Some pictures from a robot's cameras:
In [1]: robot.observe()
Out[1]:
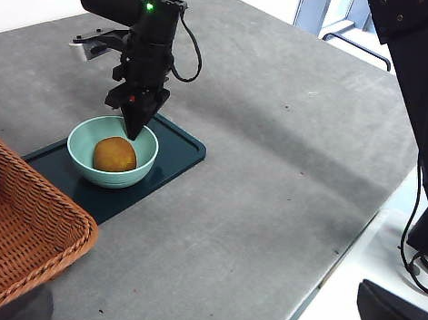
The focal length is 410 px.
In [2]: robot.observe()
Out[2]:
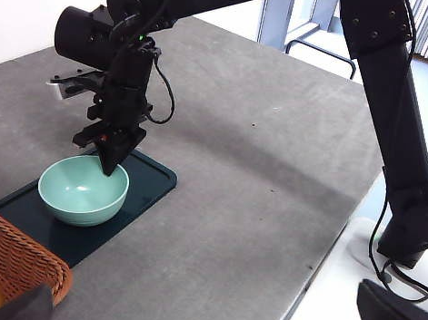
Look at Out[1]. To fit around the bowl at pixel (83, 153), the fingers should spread 4.8 inches.
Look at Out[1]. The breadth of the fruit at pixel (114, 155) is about 2.3 inches.
